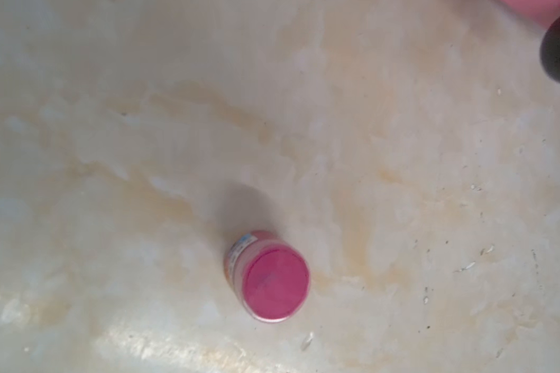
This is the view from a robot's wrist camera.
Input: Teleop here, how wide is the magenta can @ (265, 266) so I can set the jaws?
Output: about 4.0 cm
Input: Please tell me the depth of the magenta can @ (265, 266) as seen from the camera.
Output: about 15.1 cm
